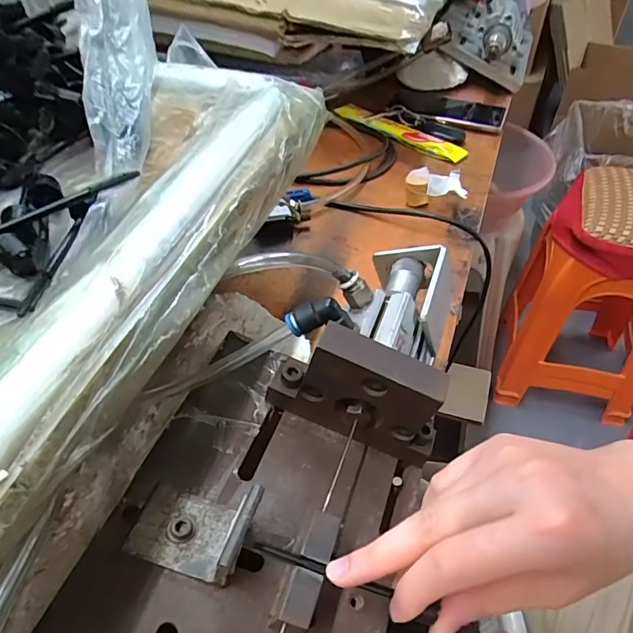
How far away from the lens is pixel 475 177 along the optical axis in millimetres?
563

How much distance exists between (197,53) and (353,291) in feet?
1.208

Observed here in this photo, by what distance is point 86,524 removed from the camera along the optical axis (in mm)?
236

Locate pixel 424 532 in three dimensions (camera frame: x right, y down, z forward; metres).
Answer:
(0.044, 0.088, 0.178)

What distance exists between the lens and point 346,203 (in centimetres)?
52.8

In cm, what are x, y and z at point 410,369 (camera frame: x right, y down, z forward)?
(4.9, 2.8, 23.4)

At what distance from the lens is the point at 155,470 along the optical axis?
24.3 centimetres

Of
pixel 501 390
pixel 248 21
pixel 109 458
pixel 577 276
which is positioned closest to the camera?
pixel 109 458

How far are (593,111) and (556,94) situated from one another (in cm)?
120.2

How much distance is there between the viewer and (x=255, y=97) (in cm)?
34.0

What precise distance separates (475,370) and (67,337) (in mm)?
941

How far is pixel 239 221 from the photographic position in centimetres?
26.8

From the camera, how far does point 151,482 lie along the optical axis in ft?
0.784

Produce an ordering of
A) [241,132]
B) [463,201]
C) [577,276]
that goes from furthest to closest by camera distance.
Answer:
[577,276] → [463,201] → [241,132]

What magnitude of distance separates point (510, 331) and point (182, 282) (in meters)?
1.319

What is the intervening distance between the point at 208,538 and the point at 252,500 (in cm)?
4.8

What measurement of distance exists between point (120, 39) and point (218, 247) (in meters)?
0.135

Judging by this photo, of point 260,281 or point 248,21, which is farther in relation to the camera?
point 248,21

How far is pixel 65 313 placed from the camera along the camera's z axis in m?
0.192

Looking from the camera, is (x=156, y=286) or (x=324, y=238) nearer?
(x=156, y=286)

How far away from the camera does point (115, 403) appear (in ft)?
0.622

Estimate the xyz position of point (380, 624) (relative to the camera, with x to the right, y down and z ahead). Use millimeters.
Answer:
(32, 155, 217)

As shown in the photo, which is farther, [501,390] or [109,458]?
[501,390]
